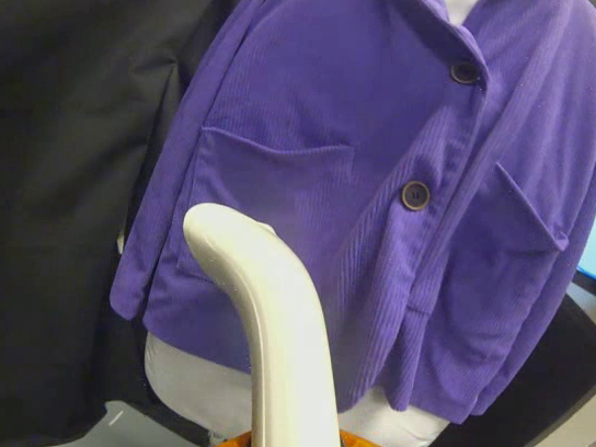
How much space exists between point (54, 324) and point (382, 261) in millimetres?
877

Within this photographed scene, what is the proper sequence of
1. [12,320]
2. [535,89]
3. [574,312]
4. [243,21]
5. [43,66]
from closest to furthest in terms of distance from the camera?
[535,89]
[243,21]
[574,312]
[43,66]
[12,320]

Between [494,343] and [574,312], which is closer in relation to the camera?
[494,343]

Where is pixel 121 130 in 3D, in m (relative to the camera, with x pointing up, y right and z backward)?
(0.262, -0.403, -0.741)

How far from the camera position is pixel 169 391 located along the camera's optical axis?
0.37 metres

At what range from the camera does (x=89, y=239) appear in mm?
765

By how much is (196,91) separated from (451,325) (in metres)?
0.32

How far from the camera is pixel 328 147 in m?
0.28

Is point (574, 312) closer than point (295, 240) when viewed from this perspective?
No

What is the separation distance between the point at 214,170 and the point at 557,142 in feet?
0.98

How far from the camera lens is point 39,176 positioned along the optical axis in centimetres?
63.2

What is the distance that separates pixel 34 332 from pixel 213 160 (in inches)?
31.24

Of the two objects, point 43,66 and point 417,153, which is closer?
point 417,153

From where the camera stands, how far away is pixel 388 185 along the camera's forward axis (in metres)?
0.26

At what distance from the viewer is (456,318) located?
26.3 cm

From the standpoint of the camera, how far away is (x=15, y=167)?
0.58m

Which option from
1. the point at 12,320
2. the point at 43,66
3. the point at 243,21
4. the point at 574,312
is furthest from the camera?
the point at 12,320

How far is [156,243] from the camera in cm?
33.0

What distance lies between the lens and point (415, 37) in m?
0.24

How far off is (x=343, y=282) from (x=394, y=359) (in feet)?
0.27

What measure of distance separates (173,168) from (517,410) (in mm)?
495

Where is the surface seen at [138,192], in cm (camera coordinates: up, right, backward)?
(10.3, -39.8, -84.4)

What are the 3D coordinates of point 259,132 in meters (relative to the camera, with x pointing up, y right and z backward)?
(0.088, -0.032, -0.289)
